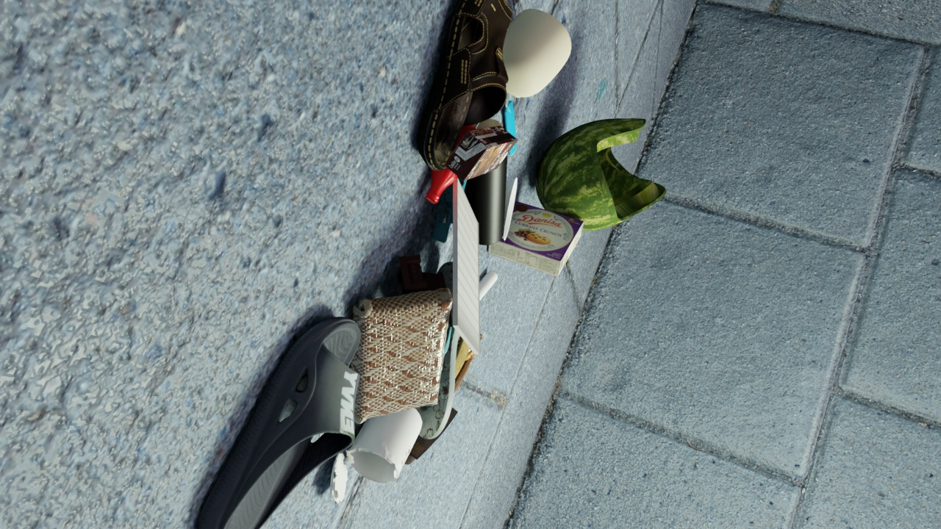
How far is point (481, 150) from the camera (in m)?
0.855
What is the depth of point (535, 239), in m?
1.270
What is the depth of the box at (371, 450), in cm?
93.0
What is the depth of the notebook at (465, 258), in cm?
93.9
